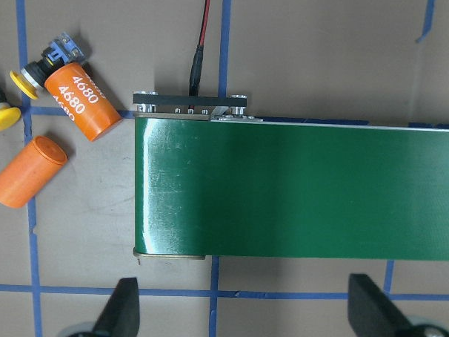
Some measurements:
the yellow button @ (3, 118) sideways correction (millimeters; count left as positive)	253
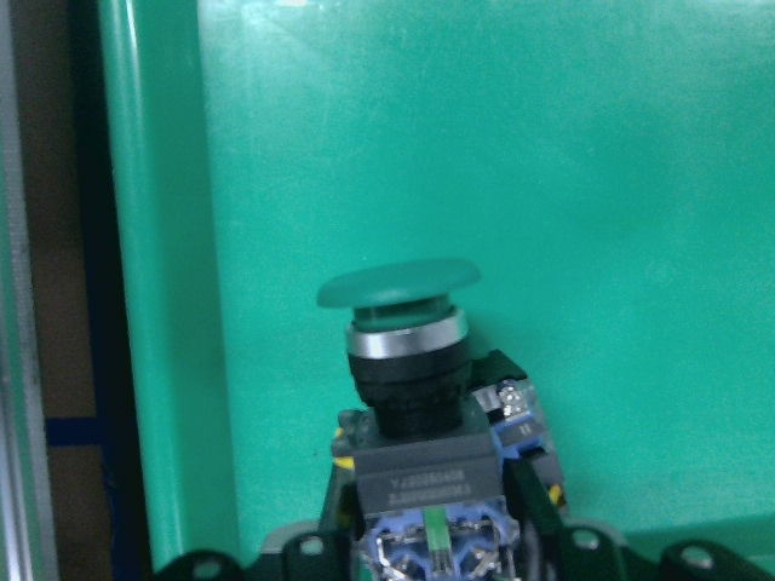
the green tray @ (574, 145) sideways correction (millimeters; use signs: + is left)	-49
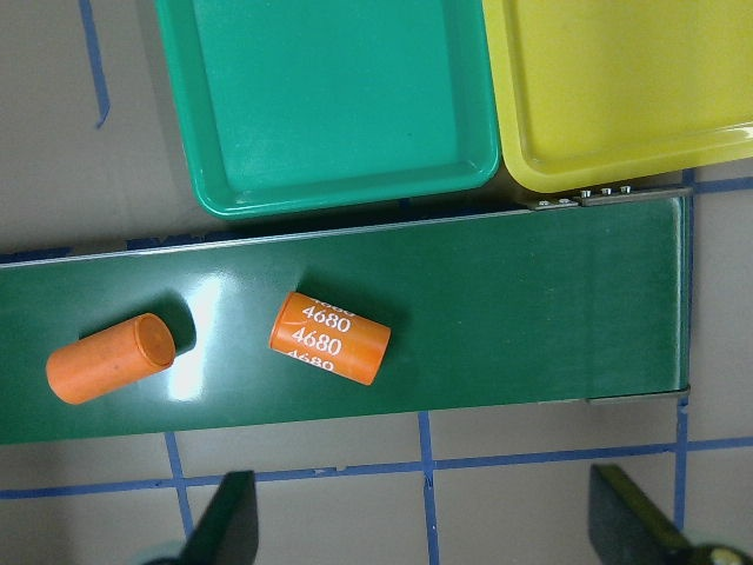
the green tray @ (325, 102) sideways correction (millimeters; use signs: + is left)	57
